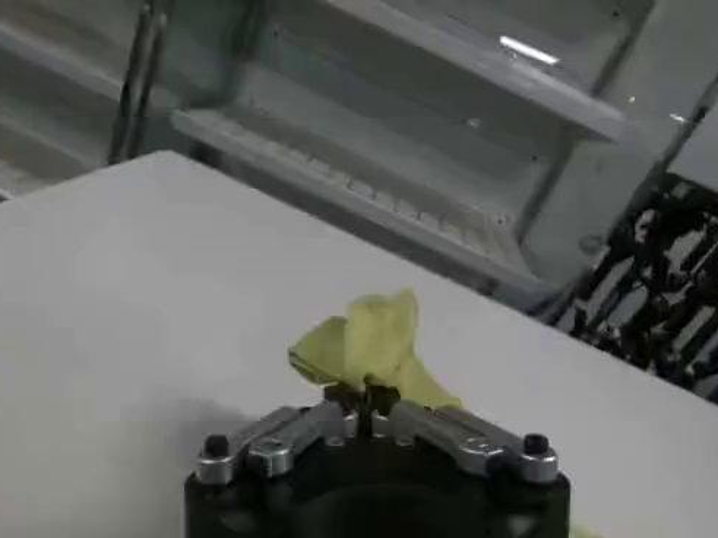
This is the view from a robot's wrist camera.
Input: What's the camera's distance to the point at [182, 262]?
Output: Roughly 0.415 metres.
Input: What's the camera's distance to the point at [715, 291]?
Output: Roughly 1.181 metres.
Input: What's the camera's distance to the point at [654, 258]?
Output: Roughly 1.171 metres.
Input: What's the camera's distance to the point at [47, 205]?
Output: Roughly 0.398 metres.
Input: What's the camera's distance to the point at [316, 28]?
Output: Roughly 1.304 metres.
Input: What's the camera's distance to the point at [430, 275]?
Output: Roughly 0.662 metres.
